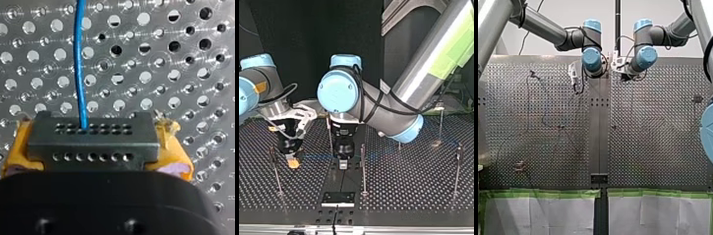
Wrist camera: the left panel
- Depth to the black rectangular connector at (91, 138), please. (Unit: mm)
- 116 mm.
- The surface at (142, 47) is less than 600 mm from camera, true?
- Yes.
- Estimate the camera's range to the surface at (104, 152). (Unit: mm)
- 113 mm.
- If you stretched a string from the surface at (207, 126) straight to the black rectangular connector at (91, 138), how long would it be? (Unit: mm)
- 170 mm.
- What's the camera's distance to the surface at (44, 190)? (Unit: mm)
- 81 mm.
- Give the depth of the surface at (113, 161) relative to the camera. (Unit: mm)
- 114 mm.
